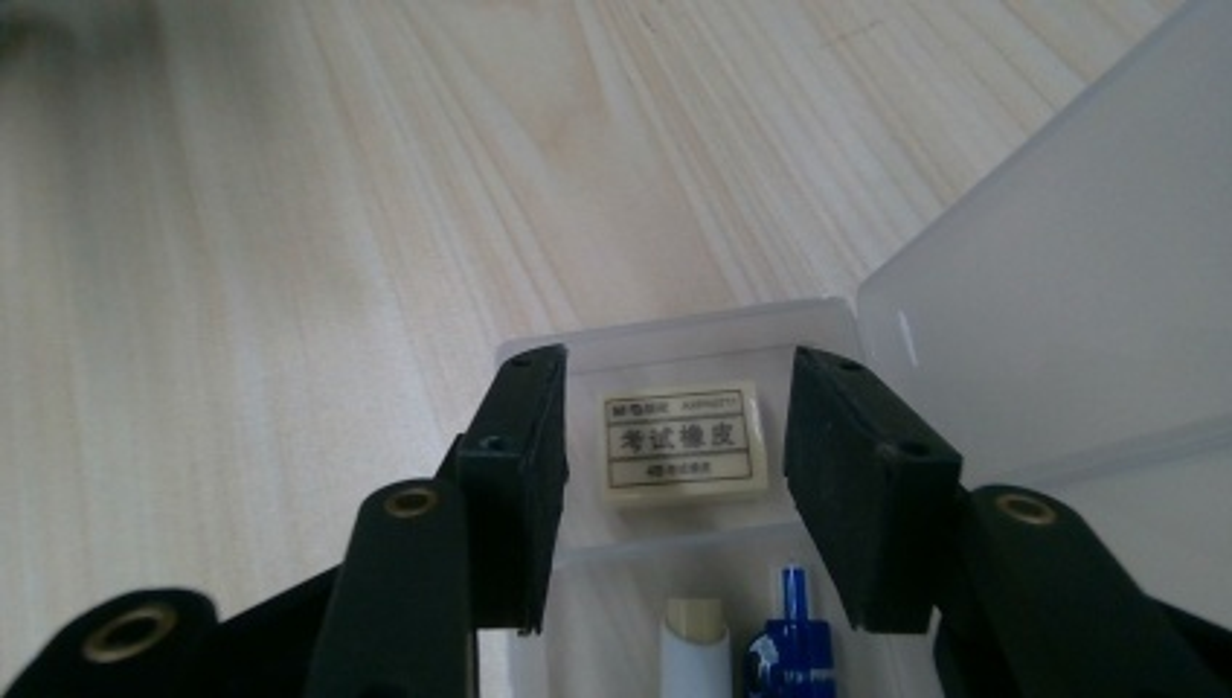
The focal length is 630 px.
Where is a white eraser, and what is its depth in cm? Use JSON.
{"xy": [684, 443], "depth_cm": 12.3}
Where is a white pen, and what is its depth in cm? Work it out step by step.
Location: (698, 647)
Edge pixels: (661, 647), (730, 647)
Apparent size = 730 - 661 = 69 px
Actual size: about 1.2 cm
Distance from the camera = focal length * actual size / apparent size = 630 * 1.2 / 69 = 11.0 cm
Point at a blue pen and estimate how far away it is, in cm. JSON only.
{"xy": [785, 641], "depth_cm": 11.2}
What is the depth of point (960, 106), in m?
0.162
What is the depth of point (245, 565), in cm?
13.7
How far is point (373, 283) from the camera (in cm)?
15.9
